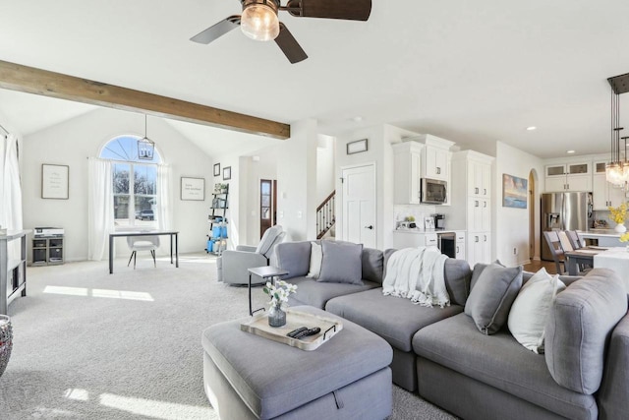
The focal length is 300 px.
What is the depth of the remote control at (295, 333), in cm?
175.5
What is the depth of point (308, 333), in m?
1.745
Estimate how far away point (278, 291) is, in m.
1.895
